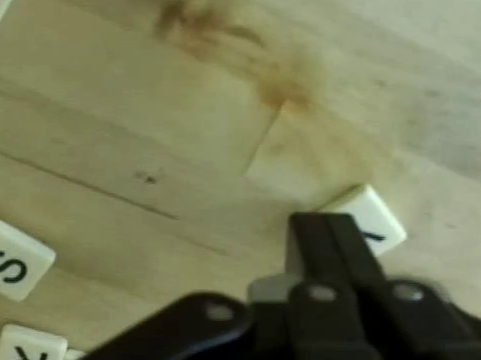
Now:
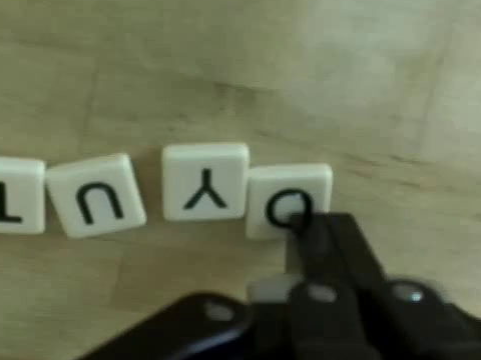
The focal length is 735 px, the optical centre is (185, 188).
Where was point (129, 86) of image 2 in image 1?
hidden
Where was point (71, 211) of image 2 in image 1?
out of view
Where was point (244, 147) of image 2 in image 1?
out of view
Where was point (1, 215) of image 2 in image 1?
out of view
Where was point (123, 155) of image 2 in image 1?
out of view
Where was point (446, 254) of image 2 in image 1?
out of view
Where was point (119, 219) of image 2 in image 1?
out of view
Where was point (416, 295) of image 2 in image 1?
on the gripper
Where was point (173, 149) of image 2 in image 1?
out of view
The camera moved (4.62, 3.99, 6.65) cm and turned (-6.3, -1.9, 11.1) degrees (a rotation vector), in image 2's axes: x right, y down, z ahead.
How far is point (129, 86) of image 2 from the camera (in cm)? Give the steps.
Match in image 1: hidden, so can't triangulate
Estimated depth ≈ 14.9 cm
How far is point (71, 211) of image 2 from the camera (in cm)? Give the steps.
Match in image 1: out of view, so can't triangulate
Estimated depth ≈ 16.3 cm
